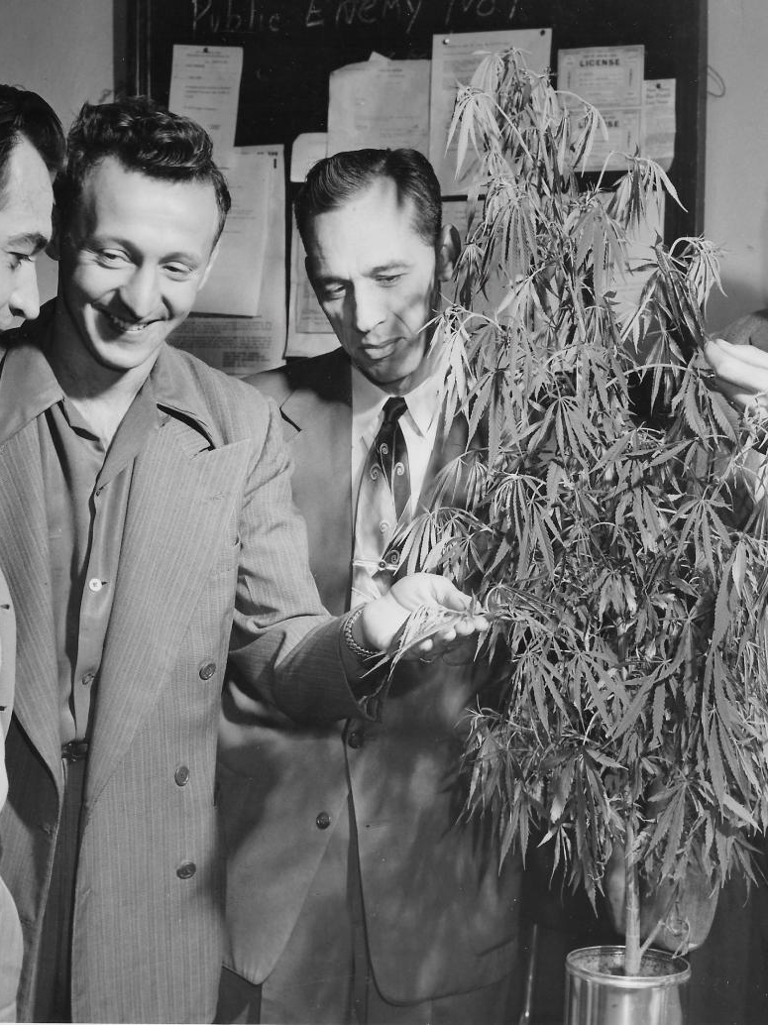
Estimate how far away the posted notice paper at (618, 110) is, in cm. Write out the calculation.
Edges: (600, 46), (600, 170)
Real span ≈ 20.7 cm
Apparent span = 170 - 46 = 124 px
Focal length ≈ 1310 px
Distance = focal length * real span / apparent span = 1310 * 20.7 / 124 = 218.7 cm
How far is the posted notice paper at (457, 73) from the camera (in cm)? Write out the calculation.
Edges: (464, 32), (464, 195)
Real span ≈ 27.7 cm
Apparent span = 195 - 32 = 163 px
Distance = focal length * real span / apparent span = 1310 * 27.7 / 163 = 222.6 cm
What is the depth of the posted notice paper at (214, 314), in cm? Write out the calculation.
Edges: (281, 145), (213, 367)
Real span ≈ 40.1 cm
Apparent span = sqrt((281 - 213)^2 + (367 - 145)^2) = 232 px
Distance = focal length * real span / apparent span = 1310 * 40.1 / 232 = 226.4 cm
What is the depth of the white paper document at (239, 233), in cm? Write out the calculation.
Edges: (248, 151), (226, 316)
Real span ≈ 28.4 cm
Apparent span = sqrt((248 - 226)^2 + (316 - 151)^2) = 166 px
Distance = focal length * real span / apparent span = 1310 * 28.4 / 166 = 224.1 cm
